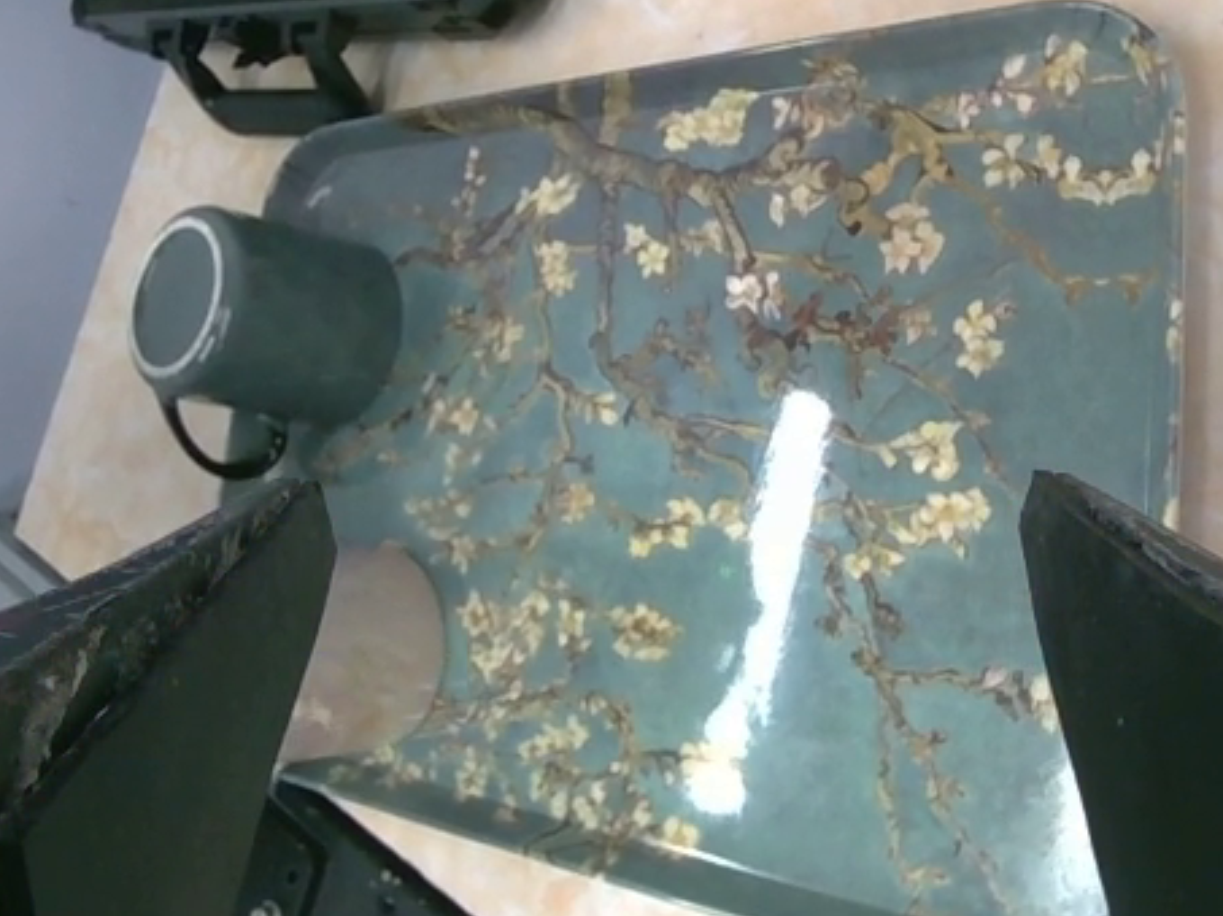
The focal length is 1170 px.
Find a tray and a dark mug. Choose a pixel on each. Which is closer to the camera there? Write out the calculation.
Tray: at (786, 266), depth ≈ 43.4 cm
Dark mug: at (263, 301), depth ≈ 48.7 cm
Comparison: 43.4 < 48.7
Closer: tray
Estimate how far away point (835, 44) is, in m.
0.428
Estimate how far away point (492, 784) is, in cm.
46.7
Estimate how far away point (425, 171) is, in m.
0.556
